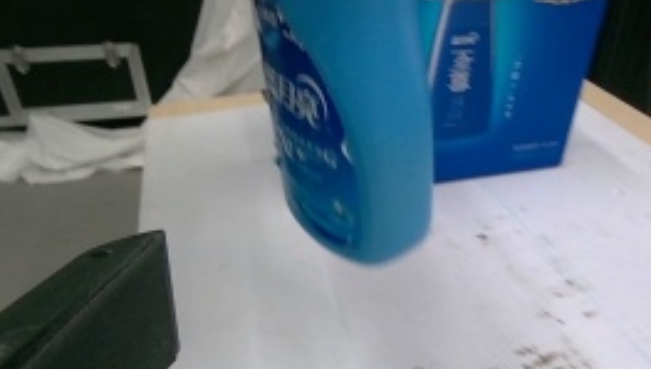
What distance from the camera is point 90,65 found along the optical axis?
1.88 metres

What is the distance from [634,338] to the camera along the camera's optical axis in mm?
315

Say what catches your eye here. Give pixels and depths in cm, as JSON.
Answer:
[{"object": "printed label", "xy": [300, 107], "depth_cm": 20.5}]

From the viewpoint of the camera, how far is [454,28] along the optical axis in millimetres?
405

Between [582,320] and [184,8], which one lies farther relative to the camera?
[184,8]

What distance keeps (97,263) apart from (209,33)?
163.8 centimetres

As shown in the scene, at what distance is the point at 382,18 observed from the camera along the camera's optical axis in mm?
181

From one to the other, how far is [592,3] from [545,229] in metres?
0.18

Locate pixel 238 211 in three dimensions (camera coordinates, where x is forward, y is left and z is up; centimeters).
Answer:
(45.4, 7.0, -2.3)

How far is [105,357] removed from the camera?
7.3 centimetres

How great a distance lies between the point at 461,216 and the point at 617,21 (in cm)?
180.2

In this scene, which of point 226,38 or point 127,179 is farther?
point 127,179

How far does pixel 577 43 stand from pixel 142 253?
17.29 inches

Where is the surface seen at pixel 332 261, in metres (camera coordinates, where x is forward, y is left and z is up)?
(0.394, -0.006, -0.056)

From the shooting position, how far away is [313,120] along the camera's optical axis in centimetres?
20.5

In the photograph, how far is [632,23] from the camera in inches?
71.94

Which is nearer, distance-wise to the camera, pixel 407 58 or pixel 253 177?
pixel 407 58

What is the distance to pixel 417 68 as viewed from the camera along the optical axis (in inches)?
7.69
